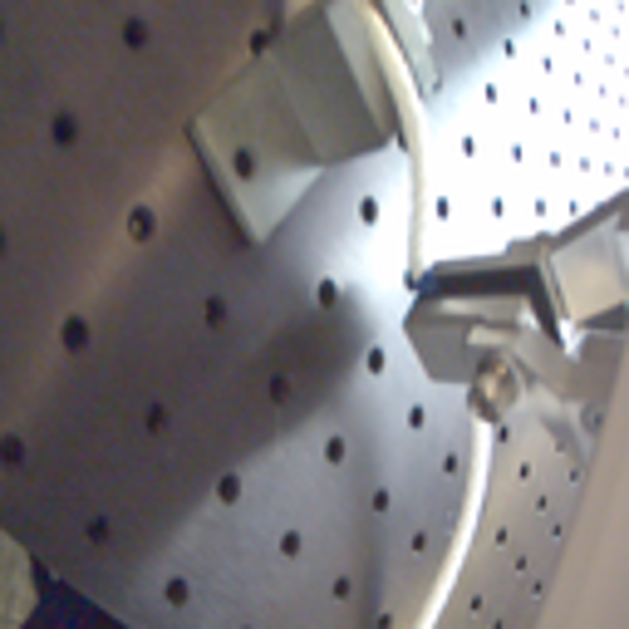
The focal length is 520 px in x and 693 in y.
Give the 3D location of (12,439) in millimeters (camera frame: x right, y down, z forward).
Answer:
(-74, 22, 109)

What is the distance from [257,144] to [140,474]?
0.067 m

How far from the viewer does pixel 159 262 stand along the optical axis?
0.381 feet

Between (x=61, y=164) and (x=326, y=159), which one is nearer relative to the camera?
(x=61, y=164)

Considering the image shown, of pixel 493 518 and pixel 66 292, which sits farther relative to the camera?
pixel 493 518

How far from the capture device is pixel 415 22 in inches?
4.65

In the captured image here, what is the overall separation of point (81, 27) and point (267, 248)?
6.3cm

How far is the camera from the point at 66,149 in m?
0.102

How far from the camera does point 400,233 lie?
0.161 meters

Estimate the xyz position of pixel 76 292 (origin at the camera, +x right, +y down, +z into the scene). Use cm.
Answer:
(-5.3, -0.4, 10.5)

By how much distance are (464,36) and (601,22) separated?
0.151 metres

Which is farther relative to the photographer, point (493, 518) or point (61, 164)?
point (493, 518)

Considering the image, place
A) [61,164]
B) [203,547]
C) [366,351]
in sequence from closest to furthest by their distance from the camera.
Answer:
[61,164] → [203,547] → [366,351]

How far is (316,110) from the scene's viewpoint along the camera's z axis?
0.127 m

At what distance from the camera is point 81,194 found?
0.104 metres

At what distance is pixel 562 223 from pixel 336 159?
0.480ft

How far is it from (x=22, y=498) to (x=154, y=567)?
0.115ft

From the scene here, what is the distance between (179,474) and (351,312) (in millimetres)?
61

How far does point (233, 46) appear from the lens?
0.409 ft

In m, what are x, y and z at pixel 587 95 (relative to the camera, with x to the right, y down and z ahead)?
(0.145, -0.091, 0.245)

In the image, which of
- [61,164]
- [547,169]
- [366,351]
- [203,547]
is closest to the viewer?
[61,164]

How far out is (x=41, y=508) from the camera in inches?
3.95

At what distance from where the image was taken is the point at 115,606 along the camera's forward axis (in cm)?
11.0
